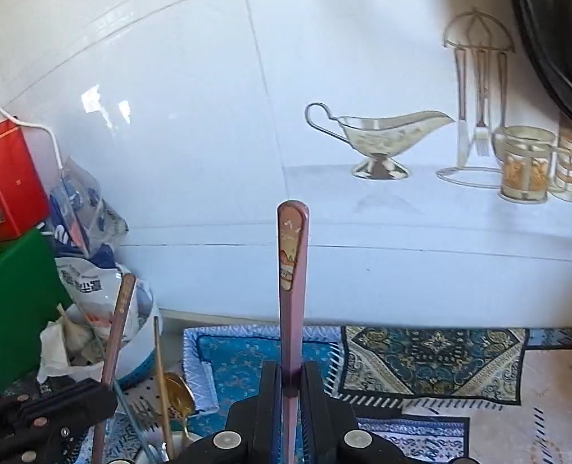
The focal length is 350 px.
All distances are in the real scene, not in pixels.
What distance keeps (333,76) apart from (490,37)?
14.5 centimetres

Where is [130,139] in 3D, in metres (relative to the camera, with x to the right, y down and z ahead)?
(-0.186, -0.118, 0.383)

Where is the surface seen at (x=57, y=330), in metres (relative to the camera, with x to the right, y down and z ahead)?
(-0.321, 0.125, 0.395)

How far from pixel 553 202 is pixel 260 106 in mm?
300

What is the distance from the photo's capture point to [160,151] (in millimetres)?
381

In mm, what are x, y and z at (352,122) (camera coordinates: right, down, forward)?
(59, -102, 303)

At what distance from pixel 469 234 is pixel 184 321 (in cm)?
42.0

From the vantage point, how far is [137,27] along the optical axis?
303 millimetres

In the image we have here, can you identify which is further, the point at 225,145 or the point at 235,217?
the point at 235,217

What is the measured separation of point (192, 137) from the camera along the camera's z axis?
0.359 m

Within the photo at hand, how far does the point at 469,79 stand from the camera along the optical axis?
24.6 cm

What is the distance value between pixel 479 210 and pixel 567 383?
0.267 metres

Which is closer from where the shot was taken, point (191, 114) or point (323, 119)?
point (323, 119)

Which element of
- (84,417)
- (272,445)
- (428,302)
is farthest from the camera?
(428,302)

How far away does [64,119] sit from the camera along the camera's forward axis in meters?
0.394

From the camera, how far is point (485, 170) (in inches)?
11.05

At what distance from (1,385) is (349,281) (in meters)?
0.531

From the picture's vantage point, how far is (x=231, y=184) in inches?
14.86

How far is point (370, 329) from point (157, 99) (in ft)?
1.202

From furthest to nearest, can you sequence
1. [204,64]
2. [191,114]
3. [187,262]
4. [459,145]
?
[187,262]
[191,114]
[204,64]
[459,145]

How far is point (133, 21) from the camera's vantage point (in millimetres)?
300

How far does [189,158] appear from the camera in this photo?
0.375 m
